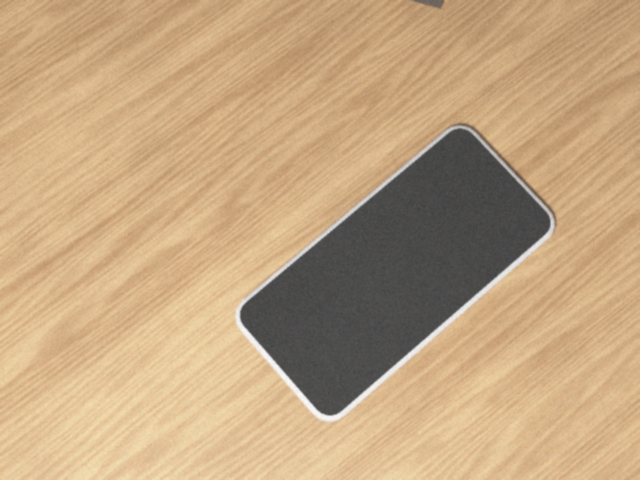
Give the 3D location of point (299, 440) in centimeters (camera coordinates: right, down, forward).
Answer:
(-1.0, 9.8, 72.6)

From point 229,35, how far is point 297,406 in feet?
0.659

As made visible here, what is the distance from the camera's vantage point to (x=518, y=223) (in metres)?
0.748

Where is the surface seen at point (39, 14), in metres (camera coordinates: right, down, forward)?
(-0.149, -0.120, 0.785)

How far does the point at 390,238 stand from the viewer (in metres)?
0.745

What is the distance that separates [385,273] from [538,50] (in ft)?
0.490

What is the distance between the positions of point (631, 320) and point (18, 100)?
0.335m

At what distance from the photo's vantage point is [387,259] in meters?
0.742

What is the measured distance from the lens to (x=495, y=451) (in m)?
0.725

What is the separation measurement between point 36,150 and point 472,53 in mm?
234

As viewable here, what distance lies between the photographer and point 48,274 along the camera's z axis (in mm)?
747

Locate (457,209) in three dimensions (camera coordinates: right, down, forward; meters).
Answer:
(0.070, -0.015, 0.750)

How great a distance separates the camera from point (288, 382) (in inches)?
28.59

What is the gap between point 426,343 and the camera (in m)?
0.733

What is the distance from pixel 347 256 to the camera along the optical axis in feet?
2.436

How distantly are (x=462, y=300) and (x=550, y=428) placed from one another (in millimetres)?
76

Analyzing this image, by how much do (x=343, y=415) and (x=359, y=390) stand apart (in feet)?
0.048

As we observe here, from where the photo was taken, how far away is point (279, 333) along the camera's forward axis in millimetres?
732
